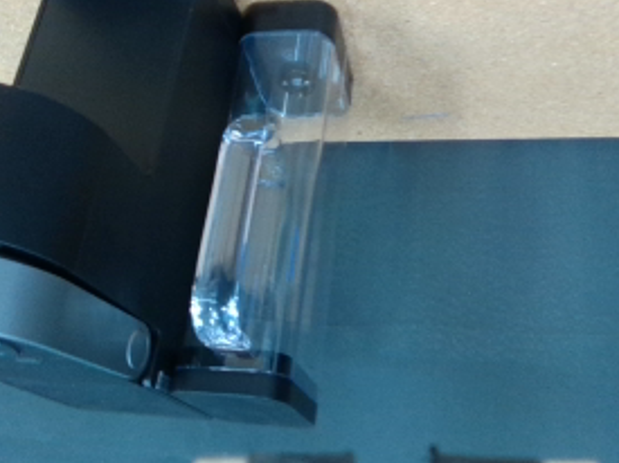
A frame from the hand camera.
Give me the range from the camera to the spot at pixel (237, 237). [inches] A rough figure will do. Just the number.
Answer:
16
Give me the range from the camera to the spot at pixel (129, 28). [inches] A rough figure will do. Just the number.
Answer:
18
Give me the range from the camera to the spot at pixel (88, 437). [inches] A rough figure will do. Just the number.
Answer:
26
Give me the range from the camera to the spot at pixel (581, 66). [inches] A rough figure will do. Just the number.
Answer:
22
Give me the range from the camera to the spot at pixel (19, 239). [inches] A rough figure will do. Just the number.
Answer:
12
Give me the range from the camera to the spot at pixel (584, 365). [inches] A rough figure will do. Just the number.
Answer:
23
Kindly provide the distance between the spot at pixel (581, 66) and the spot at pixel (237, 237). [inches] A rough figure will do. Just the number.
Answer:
13
